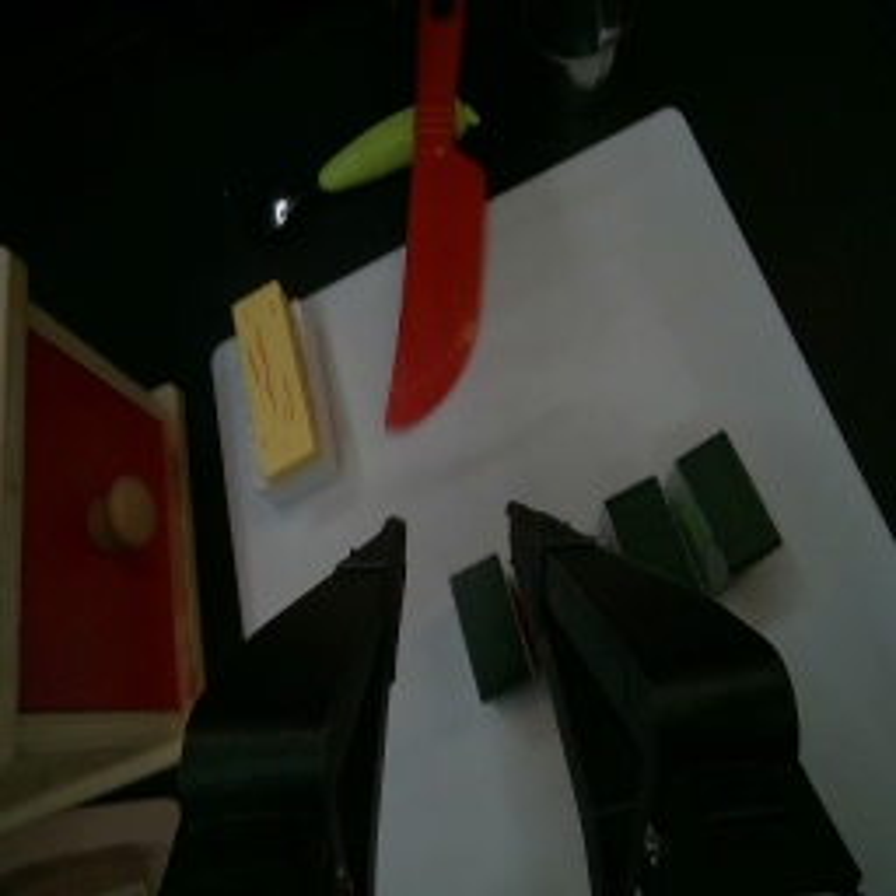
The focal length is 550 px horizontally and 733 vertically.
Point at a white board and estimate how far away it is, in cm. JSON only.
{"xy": [666, 320], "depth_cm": 27.4}
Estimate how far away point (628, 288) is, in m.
0.282
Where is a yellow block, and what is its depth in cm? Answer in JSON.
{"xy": [274, 383], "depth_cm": 27.8}
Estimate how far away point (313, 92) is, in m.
0.375
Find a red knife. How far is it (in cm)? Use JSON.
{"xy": [439, 250], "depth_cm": 30.9}
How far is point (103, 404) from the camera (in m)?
0.270
